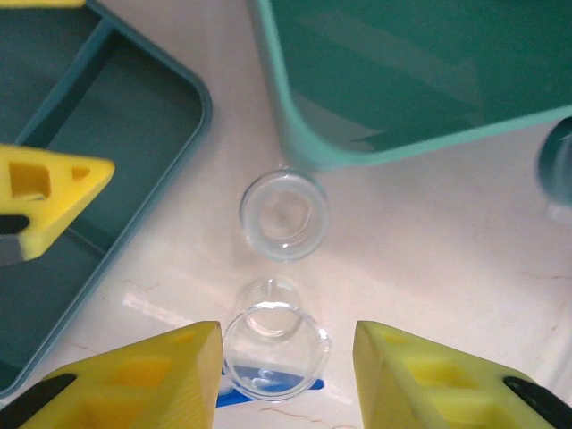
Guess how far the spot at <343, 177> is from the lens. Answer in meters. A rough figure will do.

0.22

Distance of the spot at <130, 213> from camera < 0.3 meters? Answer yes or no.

yes

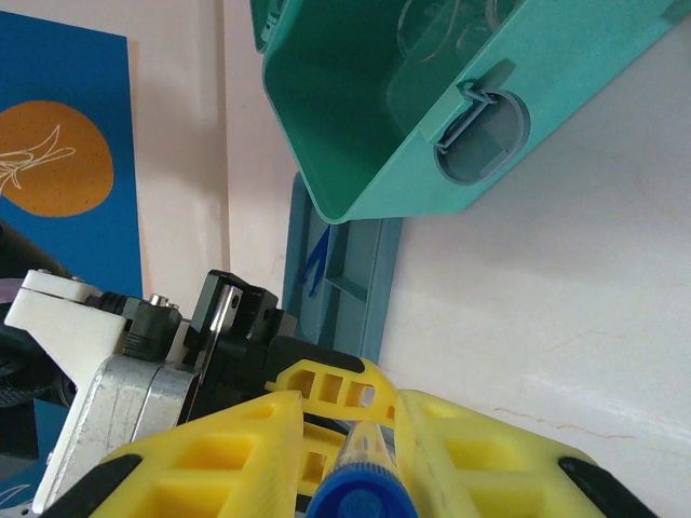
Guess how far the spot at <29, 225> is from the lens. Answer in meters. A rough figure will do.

0.59

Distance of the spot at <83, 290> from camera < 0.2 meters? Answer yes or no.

yes

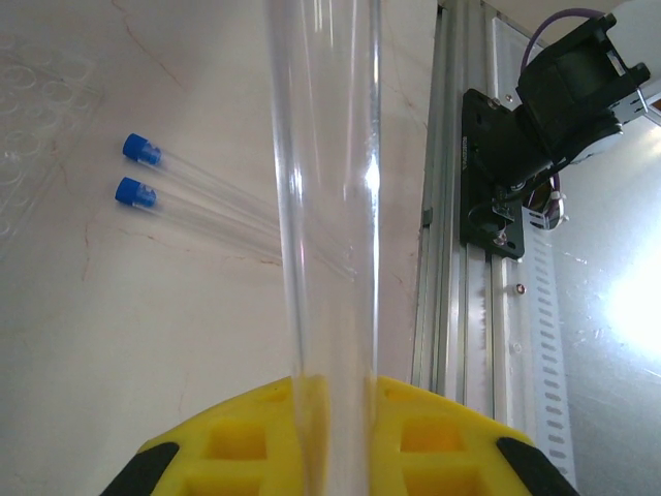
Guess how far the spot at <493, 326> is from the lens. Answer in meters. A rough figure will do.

0.34

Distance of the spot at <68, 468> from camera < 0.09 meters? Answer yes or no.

no

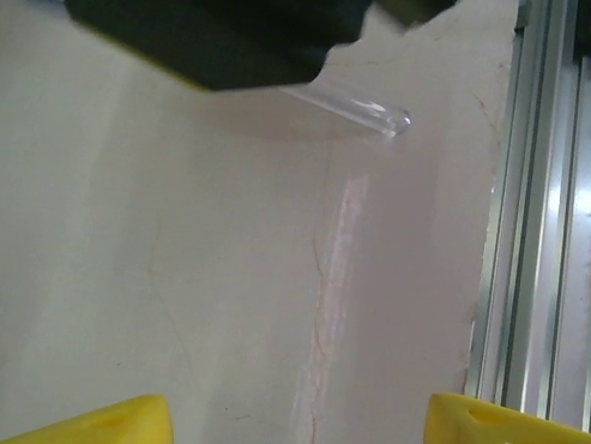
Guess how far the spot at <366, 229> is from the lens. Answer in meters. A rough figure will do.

0.20

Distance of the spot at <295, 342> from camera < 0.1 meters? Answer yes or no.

no

